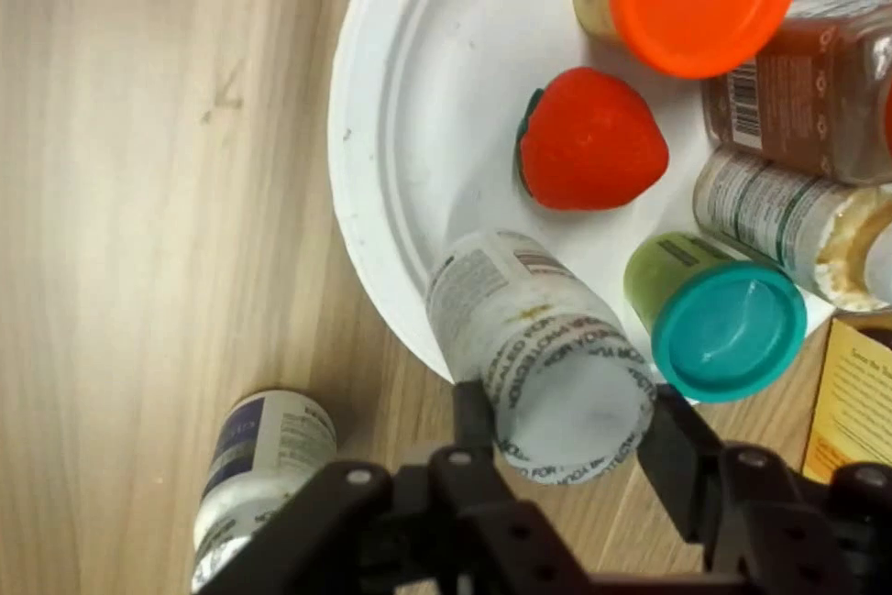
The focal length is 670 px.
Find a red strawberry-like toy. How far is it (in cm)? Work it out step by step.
Location: (593, 143)
Endpoints: (553, 80), (617, 207)
Apparent size = √((617 − 553)² + (207 − 80)²) = 142 px
Real size ≈ 4.4 cm
Distance = focal length × real size ÷ apparent size = 670 × 4.4 ÷ 142 = 20.8 cm
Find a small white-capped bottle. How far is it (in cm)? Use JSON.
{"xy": [809, 220], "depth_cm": 19.5}
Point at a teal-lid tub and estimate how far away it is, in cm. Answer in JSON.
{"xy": [726, 325], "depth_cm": 22.9}
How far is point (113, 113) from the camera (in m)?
0.22
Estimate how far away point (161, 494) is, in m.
0.28
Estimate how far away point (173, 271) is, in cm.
24.4
